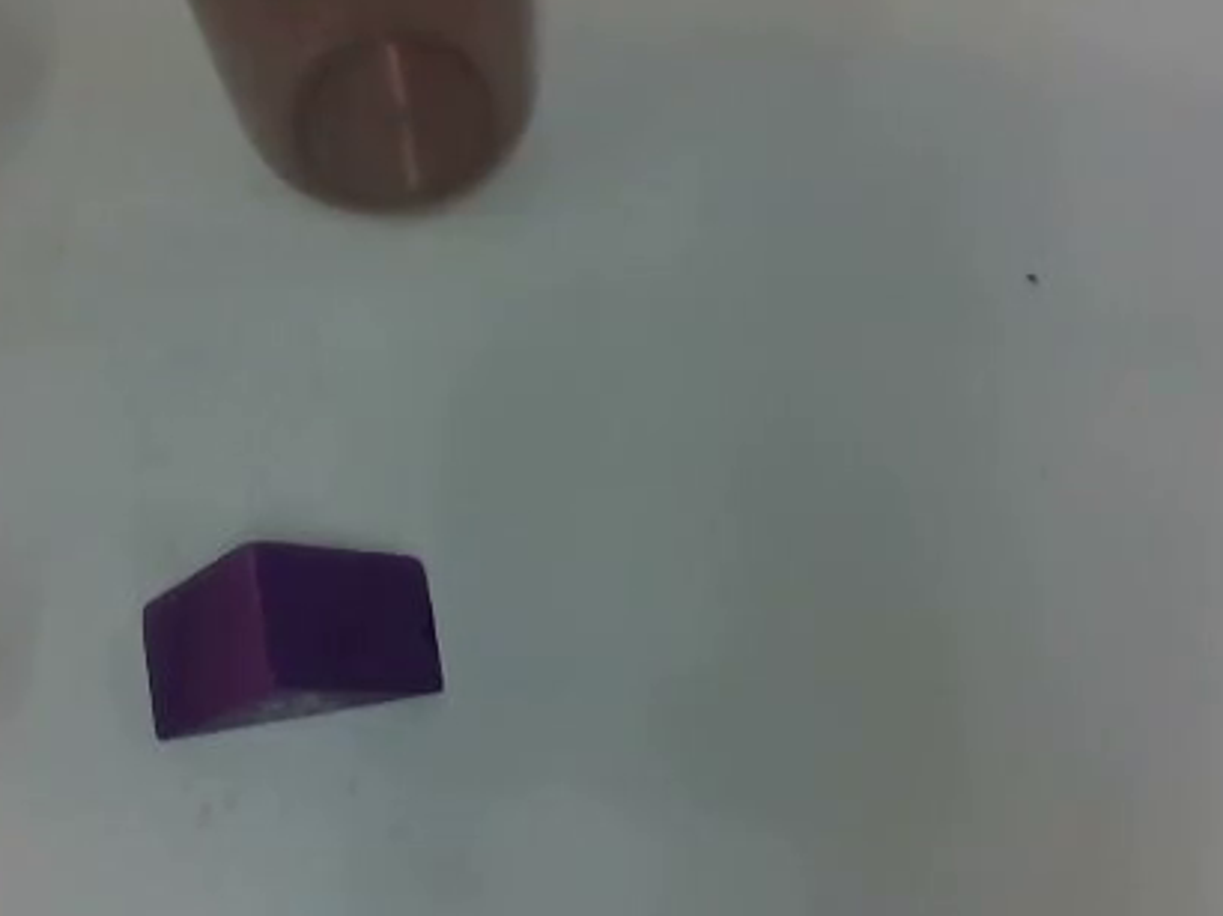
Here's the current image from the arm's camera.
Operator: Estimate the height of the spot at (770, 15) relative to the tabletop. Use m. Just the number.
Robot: 0.000
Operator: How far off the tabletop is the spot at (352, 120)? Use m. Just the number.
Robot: 0.047
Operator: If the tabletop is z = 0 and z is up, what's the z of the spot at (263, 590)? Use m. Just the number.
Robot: 0.032
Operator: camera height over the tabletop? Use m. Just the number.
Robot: 0.353
